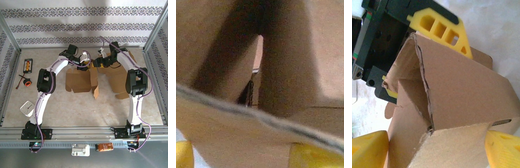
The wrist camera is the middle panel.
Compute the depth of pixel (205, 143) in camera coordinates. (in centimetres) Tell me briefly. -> I'd estimate 9.5 centimeters.
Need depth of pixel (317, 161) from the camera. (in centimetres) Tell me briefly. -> It's about 7.7 centimeters away.
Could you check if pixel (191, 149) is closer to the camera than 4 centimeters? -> No.
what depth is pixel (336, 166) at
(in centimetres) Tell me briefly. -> Maybe 7.6 centimeters.
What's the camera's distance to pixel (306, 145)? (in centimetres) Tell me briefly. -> About 8.7 centimeters.
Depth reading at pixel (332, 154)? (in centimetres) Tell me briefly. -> It's about 8.4 centimeters away.
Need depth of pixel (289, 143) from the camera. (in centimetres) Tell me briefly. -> Looks like 8.4 centimeters.
